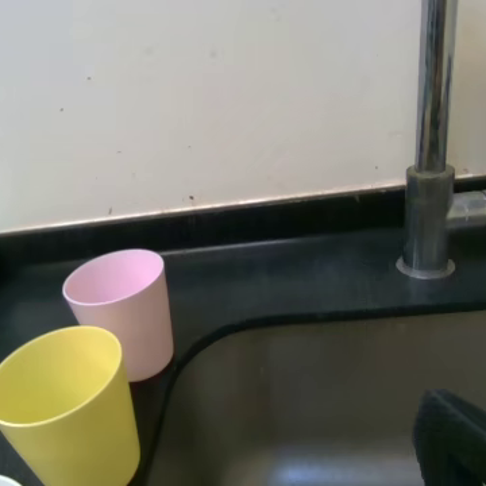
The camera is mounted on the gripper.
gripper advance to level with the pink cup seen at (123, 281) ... 9.4 in
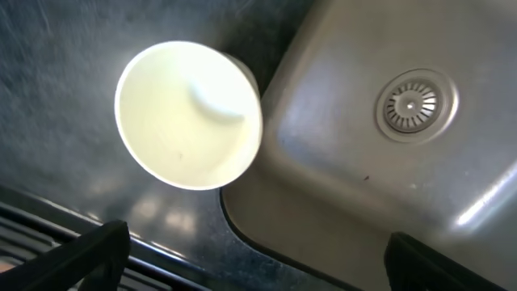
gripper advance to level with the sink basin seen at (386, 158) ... 7.3 in
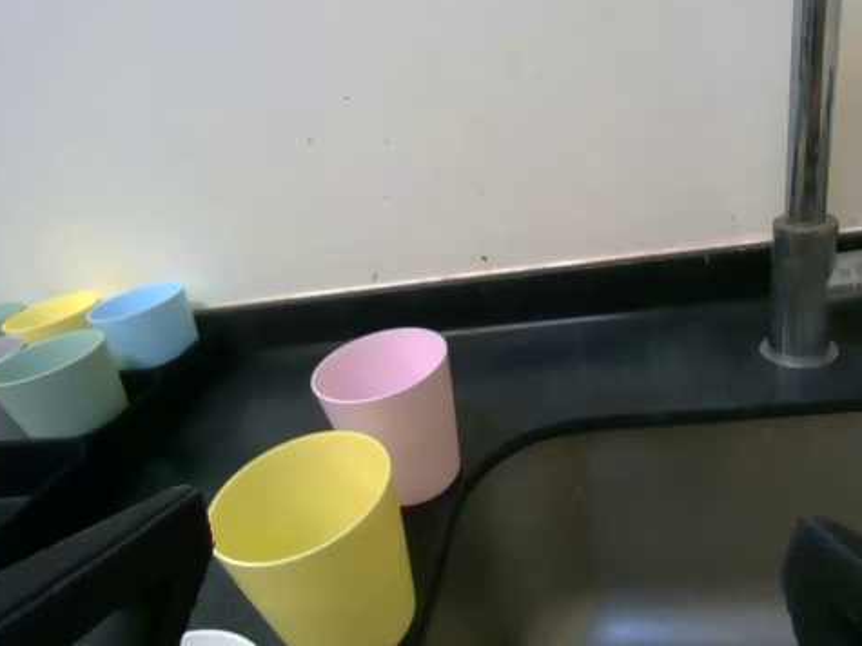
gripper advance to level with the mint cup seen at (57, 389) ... 10.0 in
